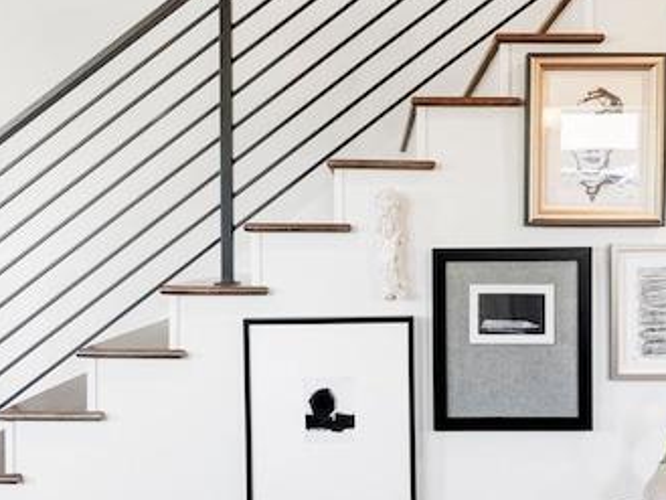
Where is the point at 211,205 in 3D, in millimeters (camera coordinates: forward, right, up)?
(2883, -527, 194)

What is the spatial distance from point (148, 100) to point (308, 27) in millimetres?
766

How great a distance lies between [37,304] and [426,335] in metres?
1.81

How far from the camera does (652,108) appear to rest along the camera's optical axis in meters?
2.01

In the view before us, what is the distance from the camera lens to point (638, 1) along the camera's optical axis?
80.6 inches

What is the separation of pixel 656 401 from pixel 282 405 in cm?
113

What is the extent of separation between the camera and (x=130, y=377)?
6.67 feet

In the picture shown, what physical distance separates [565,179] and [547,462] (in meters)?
0.86

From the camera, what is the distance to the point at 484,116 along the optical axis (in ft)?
6.72

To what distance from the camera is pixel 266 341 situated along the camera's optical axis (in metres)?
2.03

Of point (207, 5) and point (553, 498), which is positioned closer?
point (553, 498)

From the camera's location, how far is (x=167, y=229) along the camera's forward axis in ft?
9.63

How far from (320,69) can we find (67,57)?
3.64 feet

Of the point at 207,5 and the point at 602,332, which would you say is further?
the point at 207,5

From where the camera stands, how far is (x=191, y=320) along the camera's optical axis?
204 centimetres

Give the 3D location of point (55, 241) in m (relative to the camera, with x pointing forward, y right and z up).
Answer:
(2.92, -1.22, 0.04)

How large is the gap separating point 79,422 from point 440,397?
109 cm

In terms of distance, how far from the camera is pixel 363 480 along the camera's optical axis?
2.06m

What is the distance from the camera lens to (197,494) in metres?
2.07

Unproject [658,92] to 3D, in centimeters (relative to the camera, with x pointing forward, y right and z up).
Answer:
(200, 95, 46)
